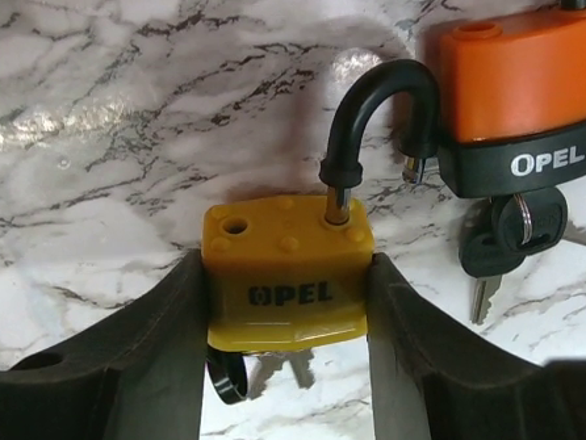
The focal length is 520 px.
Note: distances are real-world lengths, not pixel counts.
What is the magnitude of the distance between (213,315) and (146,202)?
0.133 ft

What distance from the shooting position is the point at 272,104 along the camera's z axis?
0.449 ft

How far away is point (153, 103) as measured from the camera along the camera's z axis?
13.3cm

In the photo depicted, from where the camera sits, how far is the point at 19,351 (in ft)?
0.586

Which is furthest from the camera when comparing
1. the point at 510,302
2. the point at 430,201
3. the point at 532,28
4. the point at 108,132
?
the point at 510,302

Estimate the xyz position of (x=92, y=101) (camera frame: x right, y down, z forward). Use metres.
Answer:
(-0.051, -0.030, 0.131)

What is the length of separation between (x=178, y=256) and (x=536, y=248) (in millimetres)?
110

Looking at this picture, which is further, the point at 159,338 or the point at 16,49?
the point at 16,49

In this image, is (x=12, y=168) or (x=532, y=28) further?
(x=12, y=168)

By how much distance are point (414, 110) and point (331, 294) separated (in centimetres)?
5.2

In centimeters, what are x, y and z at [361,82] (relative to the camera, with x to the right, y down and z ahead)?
(1.5, -3.1, 11.3)

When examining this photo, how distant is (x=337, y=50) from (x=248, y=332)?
77 mm

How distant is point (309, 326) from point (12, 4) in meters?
0.106

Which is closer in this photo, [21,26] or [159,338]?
[159,338]

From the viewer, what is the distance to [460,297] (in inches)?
7.37

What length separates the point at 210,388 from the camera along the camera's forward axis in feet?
0.656

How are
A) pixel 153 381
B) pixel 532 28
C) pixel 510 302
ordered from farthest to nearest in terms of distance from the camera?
pixel 510 302
pixel 532 28
pixel 153 381

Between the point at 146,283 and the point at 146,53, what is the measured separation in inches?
2.93

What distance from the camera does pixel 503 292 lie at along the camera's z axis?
7.42 inches

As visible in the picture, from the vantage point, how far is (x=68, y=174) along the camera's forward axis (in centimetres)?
14.2

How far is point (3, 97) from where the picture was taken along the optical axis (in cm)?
12.9

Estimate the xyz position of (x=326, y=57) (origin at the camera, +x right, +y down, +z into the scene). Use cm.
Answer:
(0.9, -4.2, 13.1)

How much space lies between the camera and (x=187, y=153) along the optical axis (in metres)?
0.142
